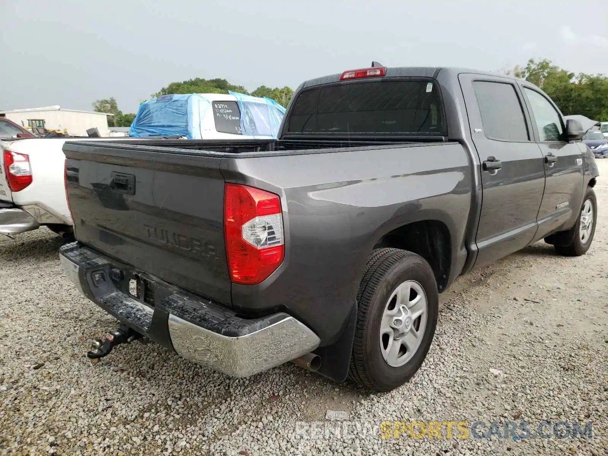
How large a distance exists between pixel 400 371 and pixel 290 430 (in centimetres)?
71

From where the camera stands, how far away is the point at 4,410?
2355 millimetres

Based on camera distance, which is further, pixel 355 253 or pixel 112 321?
pixel 112 321

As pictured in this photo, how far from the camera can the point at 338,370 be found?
7.25 feet

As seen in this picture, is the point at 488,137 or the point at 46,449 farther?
the point at 488,137

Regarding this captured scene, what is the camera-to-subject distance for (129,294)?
2.43m

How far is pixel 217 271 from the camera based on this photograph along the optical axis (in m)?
1.85

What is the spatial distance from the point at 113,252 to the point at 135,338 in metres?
0.50

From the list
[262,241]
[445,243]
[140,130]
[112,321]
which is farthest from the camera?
[140,130]

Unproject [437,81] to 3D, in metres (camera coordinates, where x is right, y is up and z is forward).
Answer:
(0.92, 1.01, 3.02)

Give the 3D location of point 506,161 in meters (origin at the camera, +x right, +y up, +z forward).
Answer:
(1.47, 0.49, 3.18)

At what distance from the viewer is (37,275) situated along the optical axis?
4.44 meters

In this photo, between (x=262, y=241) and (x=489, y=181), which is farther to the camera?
(x=489, y=181)

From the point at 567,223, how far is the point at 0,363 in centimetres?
507

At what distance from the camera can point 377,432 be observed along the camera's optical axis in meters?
2.22

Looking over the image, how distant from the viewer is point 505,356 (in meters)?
2.92

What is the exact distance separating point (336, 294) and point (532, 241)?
2731 millimetres

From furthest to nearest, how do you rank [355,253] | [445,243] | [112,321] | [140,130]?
1. [140,130]
2. [112,321]
3. [445,243]
4. [355,253]

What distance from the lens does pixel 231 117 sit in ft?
24.1

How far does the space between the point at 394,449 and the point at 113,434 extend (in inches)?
54.9

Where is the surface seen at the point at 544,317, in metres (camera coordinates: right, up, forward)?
(1.93, -0.72, 3.51)

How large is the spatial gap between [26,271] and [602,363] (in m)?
5.16

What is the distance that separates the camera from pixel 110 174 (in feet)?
7.64
